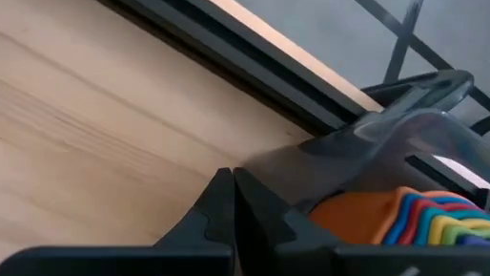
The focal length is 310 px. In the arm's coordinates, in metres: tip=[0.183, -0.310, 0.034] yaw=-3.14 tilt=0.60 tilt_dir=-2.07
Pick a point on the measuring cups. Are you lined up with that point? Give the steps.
Measuring cups: pixel (422, 216)
Spot straight below the gripper: (200, 178)
Gap right in the image ~ 0.085 m
Gap up in the image ~ -0.015 m
Image right, in the arm's axes = (cos(yaw), sin(yaw)) = (cos(-3.14), sin(-3.14)) = (-1.000, -0.002)
Image up, in the arm's axes = (-sin(yaw), cos(yaw)) = (0.002, -1.000)
Move = gap right * image right + gap up * image up = 0.085 * (-1.000, -0.002) + (-0.015) * (0.002, -1.000) = (-0.085, 0.015) m
Target = tip + move = (0.183, -0.310) + (-0.085, 0.015) = (0.098, -0.295) m
Length of the move = sqrt((-0.085)**2 + 0.015**2) = 0.086 m
Lined up (within 0.02 m)? 0.086 >= 0.02, so no
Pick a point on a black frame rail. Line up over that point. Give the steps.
Black frame rail: pixel (188, 24)
Spot straight below the gripper: (200, 178)
Gap right in the image ~ -0.012 m
Gap up in the image ~ 0.068 m
Image right, in the arm's axes = (cos(yaw), sin(yaw)) = (cos(-3.14), sin(-3.14)) = (-1.000, -0.002)
Image up, in the arm's axes = (-sin(yaw), cos(yaw)) = (0.002, -1.000)
Move = gap right * image right + gap up * image up = -0.012 * (-1.000, -0.002) + 0.068 * (0.002, -1.000) = (0.012, -0.068) m
Target = tip + move = (0.183, -0.310) + (0.012, -0.068) = (0.195, -0.378) m
Length of the move = sqrt(0.012**2 + (-0.068)**2) = 0.069 m
Lined up before moving (within 0.02 m)? 0.069 >= 0.02, so no
